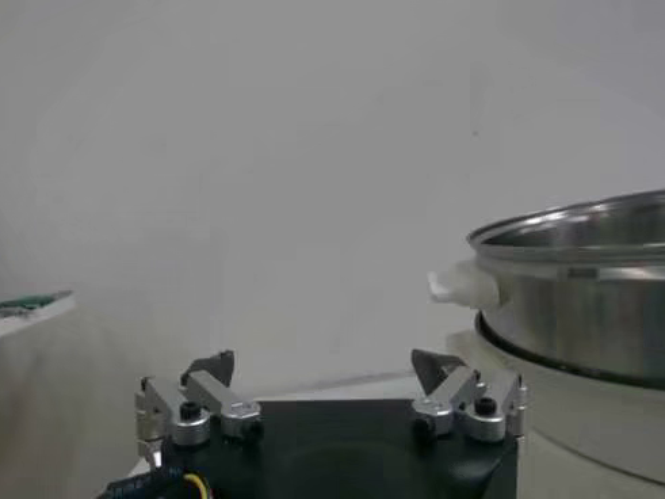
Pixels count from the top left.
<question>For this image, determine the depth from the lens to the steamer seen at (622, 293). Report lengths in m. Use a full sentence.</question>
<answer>The z-distance from the camera to the steamer seen at (622, 293) is 0.235 m.</answer>
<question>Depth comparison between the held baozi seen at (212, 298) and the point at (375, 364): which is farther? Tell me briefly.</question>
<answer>I can't spot any held baozi.</answer>
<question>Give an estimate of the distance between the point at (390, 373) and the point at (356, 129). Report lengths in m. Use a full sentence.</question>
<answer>The vector from the point at (390, 373) to the point at (356, 129) has a length of 0.359 m.</answer>
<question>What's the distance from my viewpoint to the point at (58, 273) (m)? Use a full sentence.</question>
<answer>The estimated depth of the point at (58, 273) from the camera is 0.687 m.</answer>
